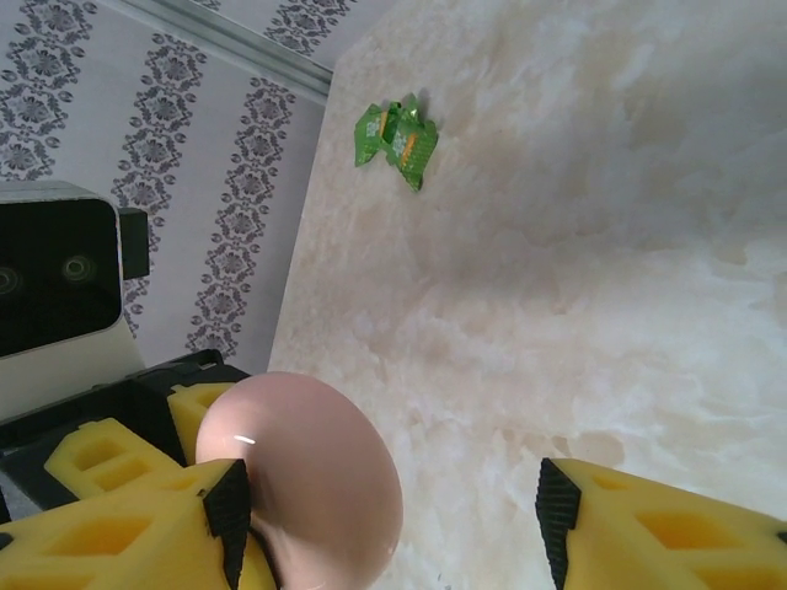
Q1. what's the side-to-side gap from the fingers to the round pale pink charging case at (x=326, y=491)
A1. Left: 1.3 cm.

